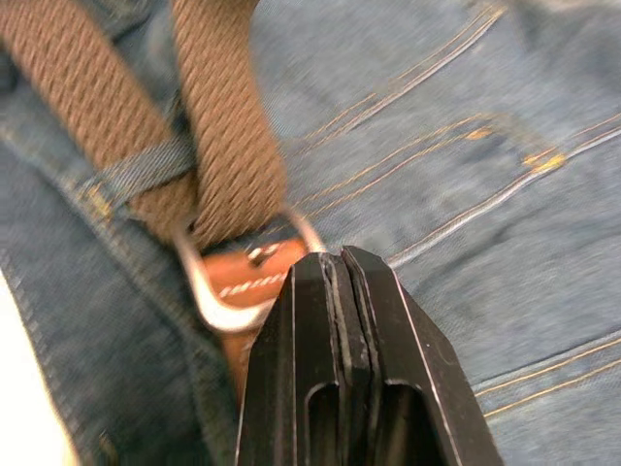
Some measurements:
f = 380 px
- Give me the depth of point <201, 161>.
1: 11.3 centimeters 2: 40.4 centimeters 3: 6.0 centimeters 4: 21.4 centimeters
- 1
- How far is the buckle near <218, 282> from me, looking through this camera?
1: 10.5 centimeters 2: 32.8 centimeters 3: 18.6 centimeters 4: 57.9 centimeters
- 1
- Point <352, 30> or point <604, 162>, farther from camera?
1: point <352, 30> 2: point <604, 162>
- 1
- Of the two, point <386, 34> and point <490, 344>, which is closest to the camera?
1: point <386, 34> 2: point <490, 344>
- 2
